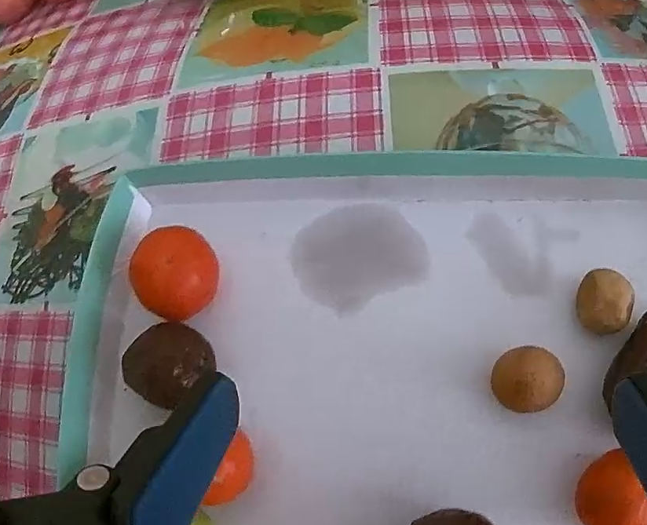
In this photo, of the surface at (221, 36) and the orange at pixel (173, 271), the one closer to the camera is the orange at pixel (173, 271).
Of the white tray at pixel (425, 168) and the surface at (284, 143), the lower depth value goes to the white tray at pixel (425, 168).
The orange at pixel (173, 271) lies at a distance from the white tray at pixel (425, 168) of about 11 cm.
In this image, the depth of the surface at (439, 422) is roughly 17 cm.
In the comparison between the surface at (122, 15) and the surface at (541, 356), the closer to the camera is the surface at (541, 356).
